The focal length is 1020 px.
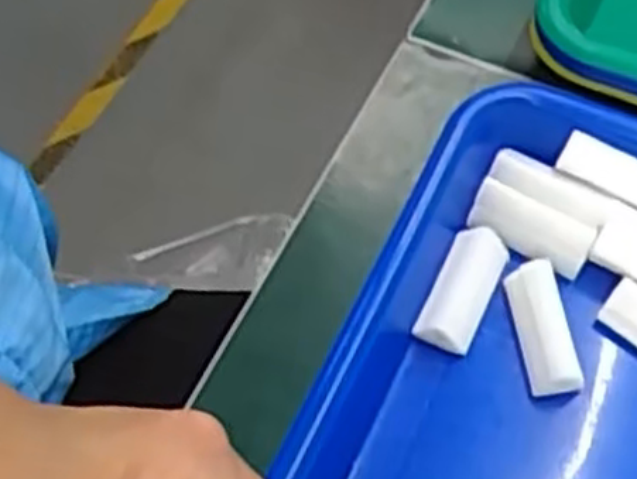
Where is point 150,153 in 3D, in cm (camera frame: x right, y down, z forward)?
(-19.9, -10.2, 120.7)

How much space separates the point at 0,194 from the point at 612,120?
0.735 feet

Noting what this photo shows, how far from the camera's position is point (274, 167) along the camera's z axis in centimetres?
113.9

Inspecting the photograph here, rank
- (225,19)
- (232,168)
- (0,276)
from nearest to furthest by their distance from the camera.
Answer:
(0,276) < (232,168) < (225,19)

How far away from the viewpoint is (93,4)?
1986 mm

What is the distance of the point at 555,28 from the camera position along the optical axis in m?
0.395

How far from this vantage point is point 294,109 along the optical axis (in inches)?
46.47

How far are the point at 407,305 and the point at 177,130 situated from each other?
2.914 feet

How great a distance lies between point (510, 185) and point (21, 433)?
20.4 cm

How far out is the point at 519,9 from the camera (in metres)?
0.439

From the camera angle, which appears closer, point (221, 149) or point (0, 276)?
point (0, 276)

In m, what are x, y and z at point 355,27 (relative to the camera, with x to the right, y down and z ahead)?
(0.044, -0.255, 1.216)

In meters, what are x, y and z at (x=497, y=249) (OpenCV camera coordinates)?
(0.066, 0.004, 0.373)

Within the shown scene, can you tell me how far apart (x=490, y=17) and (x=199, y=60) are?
2.923 ft

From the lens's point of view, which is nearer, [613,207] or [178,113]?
[613,207]

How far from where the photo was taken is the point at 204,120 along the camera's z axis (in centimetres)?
121.8

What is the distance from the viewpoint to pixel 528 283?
365 millimetres

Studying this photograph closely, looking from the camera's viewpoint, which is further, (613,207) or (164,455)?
(613,207)

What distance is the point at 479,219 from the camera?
15.01 inches

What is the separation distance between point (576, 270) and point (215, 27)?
1001 mm

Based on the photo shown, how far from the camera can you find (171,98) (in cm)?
126.6

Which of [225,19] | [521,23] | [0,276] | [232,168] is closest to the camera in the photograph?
[0,276]

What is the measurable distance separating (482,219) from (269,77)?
877 millimetres
